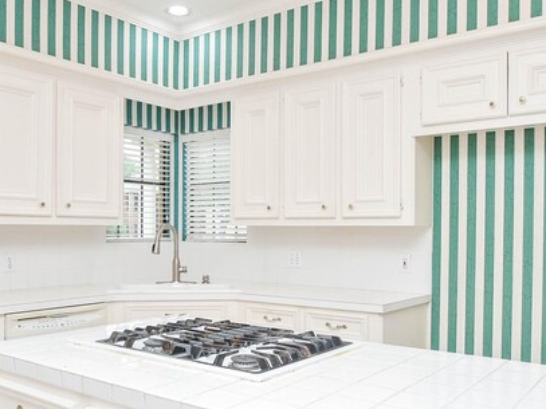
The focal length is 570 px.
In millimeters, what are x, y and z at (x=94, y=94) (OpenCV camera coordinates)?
(-1146, -704, 3728)

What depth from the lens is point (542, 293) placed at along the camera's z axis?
3012 mm

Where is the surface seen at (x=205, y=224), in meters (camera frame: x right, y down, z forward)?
(-0.54, 0.16, 4.64)

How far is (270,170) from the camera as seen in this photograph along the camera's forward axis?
149 inches

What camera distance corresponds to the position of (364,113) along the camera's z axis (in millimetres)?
3380

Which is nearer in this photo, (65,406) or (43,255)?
(65,406)

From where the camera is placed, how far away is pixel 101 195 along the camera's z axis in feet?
12.3

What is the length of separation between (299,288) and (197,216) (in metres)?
1.37

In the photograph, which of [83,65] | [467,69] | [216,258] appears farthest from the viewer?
[216,258]

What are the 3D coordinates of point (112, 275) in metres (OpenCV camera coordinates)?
(-1.19, 0.53, 4.23)

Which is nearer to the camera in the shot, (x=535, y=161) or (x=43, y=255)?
(x=535, y=161)

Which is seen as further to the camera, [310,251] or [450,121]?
[310,251]

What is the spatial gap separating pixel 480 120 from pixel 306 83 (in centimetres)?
113

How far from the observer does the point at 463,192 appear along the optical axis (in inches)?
129

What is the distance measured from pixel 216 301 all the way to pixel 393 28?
1971 mm

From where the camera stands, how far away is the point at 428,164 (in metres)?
3.37

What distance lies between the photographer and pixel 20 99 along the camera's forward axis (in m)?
3.32

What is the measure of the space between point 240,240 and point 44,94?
172 cm

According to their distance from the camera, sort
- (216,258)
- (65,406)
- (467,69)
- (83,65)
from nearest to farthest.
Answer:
1. (65,406)
2. (467,69)
3. (83,65)
4. (216,258)

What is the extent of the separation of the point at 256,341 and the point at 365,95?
1.96 m

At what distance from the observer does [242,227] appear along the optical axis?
4.41m

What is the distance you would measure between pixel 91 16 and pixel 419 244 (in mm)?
2617

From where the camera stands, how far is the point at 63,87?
3.54 m
